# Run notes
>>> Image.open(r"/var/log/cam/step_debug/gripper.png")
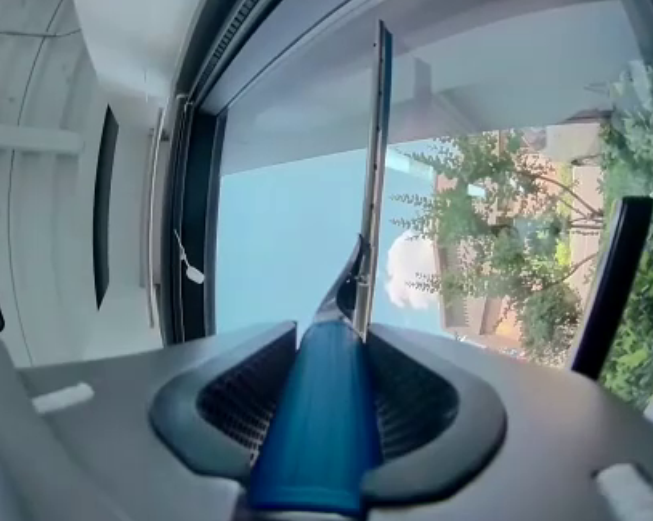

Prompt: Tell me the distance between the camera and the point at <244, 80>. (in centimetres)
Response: 33.4 centimeters.

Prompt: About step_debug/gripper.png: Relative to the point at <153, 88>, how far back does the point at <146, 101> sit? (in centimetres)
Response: 7.9 centimeters.

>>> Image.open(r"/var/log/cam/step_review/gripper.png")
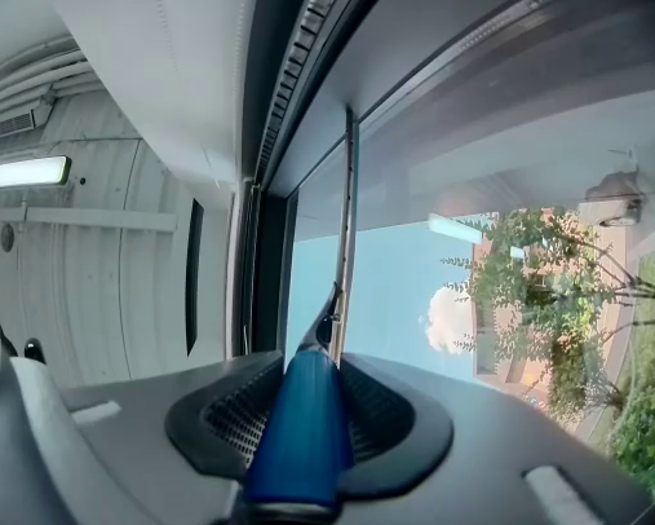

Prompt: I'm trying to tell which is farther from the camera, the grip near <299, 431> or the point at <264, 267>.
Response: The point at <264, 267>.

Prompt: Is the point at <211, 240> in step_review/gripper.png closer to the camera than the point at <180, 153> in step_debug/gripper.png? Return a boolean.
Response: False

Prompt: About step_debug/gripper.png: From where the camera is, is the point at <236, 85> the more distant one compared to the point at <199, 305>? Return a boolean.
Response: False

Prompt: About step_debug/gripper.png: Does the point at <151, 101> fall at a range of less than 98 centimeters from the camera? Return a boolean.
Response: True

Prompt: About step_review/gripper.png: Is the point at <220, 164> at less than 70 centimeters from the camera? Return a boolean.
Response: True

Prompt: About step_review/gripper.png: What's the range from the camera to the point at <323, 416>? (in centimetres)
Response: 7.1 centimeters.

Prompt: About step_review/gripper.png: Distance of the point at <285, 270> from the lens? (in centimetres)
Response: 46.8 centimeters.

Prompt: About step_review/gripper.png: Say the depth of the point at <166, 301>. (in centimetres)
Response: 111.9 centimeters.

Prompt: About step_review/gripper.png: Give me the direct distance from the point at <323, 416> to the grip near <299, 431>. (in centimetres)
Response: 1.2 centimeters.

